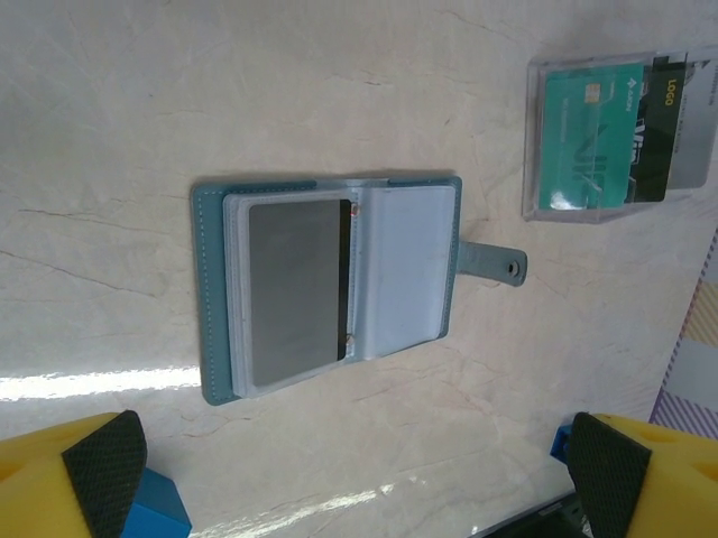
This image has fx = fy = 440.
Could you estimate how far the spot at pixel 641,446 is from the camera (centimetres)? The depth is 7.2 cm.
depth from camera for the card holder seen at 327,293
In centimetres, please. Looks like 21.9 cm.
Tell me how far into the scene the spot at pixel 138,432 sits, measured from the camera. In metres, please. 0.091 m from the camera.
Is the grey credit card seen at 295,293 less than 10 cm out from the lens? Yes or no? No
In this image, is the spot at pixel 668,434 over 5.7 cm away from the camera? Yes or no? Yes
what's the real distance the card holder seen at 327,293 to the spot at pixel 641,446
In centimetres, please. Looks like 16.0 cm.
